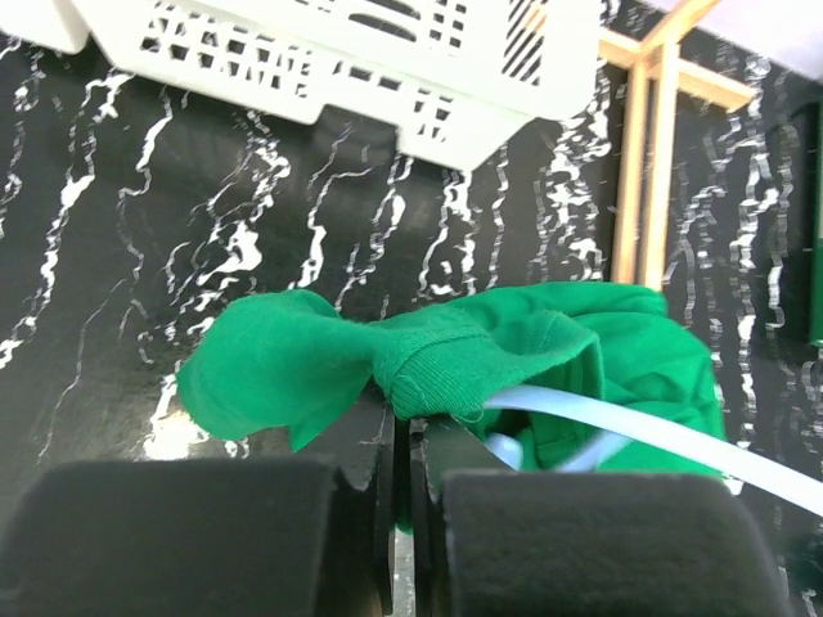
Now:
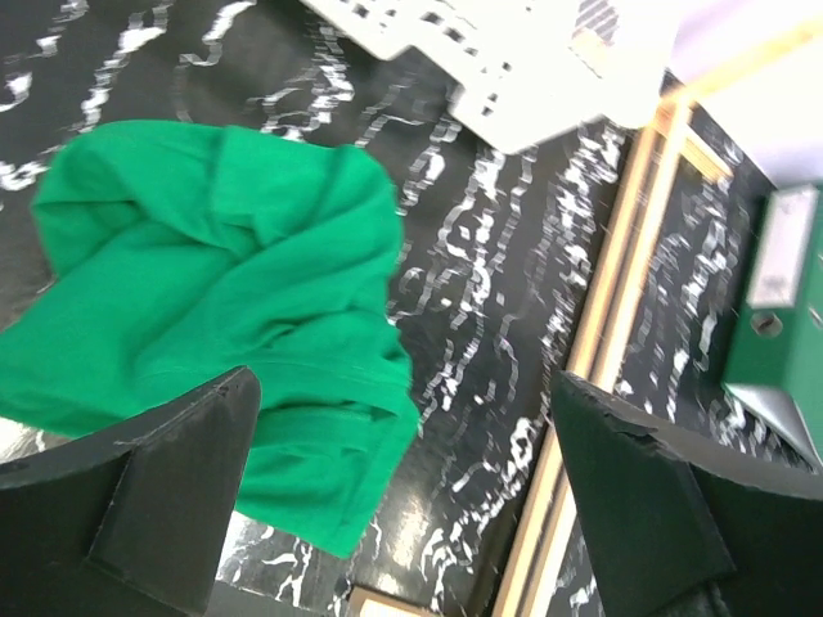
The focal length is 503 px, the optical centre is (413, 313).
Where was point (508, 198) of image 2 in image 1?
[489, 214]
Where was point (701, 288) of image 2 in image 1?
[753, 234]
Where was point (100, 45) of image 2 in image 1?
[45, 210]
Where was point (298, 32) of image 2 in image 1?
[227, 126]
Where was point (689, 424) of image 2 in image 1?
[775, 395]
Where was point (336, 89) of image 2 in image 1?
[274, 168]
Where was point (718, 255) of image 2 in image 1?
[769, 192]
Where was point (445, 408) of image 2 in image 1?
hidden
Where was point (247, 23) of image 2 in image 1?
[168, 139]
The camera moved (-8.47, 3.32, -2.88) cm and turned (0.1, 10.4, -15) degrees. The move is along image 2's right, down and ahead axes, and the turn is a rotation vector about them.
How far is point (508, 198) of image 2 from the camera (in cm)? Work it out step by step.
Match in image 1: (489, 214)
Lens distortion: small
Corrected for the turn = (489, 214) rotated by (-0.1, -10.4, 15) degrees = (421, 227)
Shift in x = 421 - 508 = -87 px
Pixels from centre = 421 - 413 = 8 px
Depth = (focal length * move right - pixels from centre * move ahead) / shift = (503 * (-8.47) - 8 * (-2.88)) / (-87) = (-4260.41 - (-23.04)) / (-87) = -4237.37 / (-87) = 48.7 cm
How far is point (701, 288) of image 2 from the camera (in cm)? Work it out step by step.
Match in image 1: (753, 234)
Lens distortion: small
Corrected for the turn = (753, 234) rotated by (-0.1, -10.4, 15) degrees = (642, 313)
Shift in x = 642 - 701 = -59 px
Pixels from centre = 642 - 413 = 229 px
Depth = (focal length * move right - pixels from centre * move ahead) / shift = (503 * (-8.47) - 229 * (-2.88)) / (-59) = (-4260.41 - (-659.52)) / (-59) = -3600.89 / (-59) = 61.0 cm
